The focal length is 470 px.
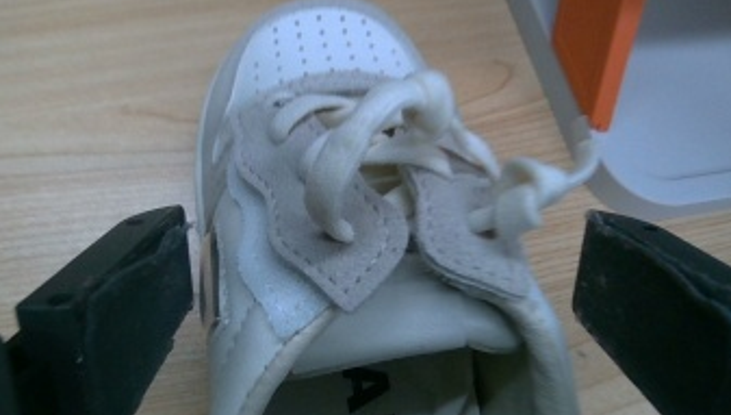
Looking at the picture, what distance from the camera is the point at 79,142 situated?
0.469 feet

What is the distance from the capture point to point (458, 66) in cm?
17.7

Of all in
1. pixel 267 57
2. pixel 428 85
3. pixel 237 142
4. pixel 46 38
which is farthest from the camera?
pixel 46 38

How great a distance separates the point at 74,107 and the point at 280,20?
0.078 metres

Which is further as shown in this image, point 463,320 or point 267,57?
point 267,57

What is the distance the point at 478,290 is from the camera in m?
0.075

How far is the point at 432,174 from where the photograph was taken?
0.084 m

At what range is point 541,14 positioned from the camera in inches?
7.07

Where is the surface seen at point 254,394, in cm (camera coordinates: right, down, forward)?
(-1.6, 2.7, 6.7)

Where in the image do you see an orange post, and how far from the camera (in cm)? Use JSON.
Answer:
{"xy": [606, 18], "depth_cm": 14.5}

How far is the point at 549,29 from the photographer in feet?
0.581

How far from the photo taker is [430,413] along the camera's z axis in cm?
11.5

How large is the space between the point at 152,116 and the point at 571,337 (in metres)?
0.149

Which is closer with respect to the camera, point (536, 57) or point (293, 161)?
point (293, 161)

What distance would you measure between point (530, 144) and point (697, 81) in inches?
2.77

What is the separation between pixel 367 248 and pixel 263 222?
2.2cm

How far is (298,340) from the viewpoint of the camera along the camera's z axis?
7.2 cm

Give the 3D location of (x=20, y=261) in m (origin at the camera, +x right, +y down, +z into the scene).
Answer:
(-0.098, 0.015, 0.127)
